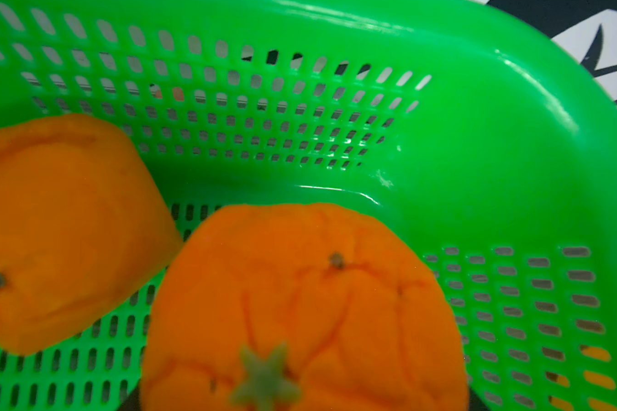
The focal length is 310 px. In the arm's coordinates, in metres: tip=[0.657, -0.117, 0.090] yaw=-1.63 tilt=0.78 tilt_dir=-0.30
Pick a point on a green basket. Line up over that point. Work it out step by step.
Green basket: pixel (288, 79)
Spot straight below the gripper: (294, 350)
Offset right in the picture ≈ -0.006 m
Offset up in the picture ≈ 0.081 m
Picture right, in the arm's axes = (cos(yaw), sin(yaw)) = (cos(-1.63), sin(-1.63)) = (-0.059, -0.998)
Picture up, in the arm's axes = (-sin(yaw), cos(yaw)) = (0.998, -0.059)
Move = offset right × picture right + offset up × picture up = -0.006 × (-0.059, -0.998) + 0.081 × (0.998, -0.059) = (0.081, 0.001) m
New position = tip + move = (0.657, -0.117) + (0.081, 0.001) = (0.738, -0.116) m
Distance to move = √(0.081² + 0.001²) = 0.081 m
Lined up to begin with (within 0.02 m)? 0.081 ≥ 0.02, so no
